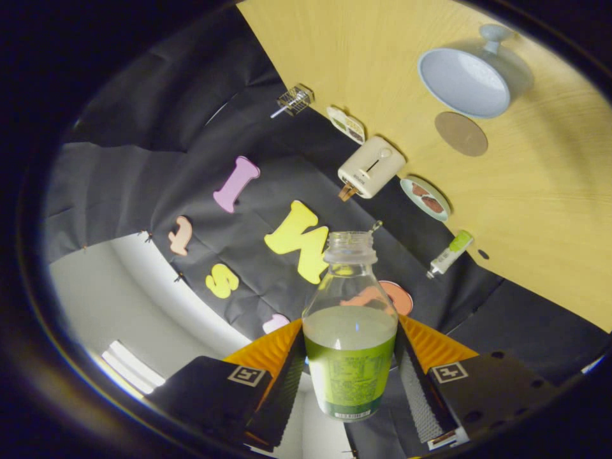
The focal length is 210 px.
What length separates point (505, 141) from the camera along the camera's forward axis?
152 millimetres

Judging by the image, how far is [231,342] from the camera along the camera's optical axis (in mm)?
1281

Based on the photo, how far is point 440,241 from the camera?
30.01 inches

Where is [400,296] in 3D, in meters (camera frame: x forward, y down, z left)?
(0.859, 0.370, -0.439)

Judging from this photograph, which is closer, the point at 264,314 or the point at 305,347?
the point at 305,347

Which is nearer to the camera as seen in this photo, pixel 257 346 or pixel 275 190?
pixel 257 346

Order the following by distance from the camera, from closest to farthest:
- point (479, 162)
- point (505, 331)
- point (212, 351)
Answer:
point (479, 162) → point (505, 331) → point (212, 351)

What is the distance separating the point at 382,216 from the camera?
0.81 m

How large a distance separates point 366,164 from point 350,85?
0.25 metres

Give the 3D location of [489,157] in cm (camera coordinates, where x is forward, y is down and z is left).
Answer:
(21.3, -14.2, -28.7)

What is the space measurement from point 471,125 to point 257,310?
1310 millimetres

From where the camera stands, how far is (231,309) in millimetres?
1190

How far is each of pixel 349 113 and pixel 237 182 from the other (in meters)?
0.65

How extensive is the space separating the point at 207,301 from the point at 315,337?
1.45 metres

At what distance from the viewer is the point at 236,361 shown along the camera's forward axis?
7.8cm

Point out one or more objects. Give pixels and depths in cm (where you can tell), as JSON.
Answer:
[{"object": "light blue cup", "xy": [470, 80]}, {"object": "small plate", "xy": [425, 198]}, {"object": "green-capped tube", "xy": [449, 254]}, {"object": "round brown coaster", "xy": [461, 134], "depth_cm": 23.4}, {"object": "pale wooden table", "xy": [549, 210]}, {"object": "cream toaster", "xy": [371, 167], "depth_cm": 49.7}]

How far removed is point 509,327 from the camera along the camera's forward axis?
43.7 cm

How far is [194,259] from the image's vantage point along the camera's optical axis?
117.0cm
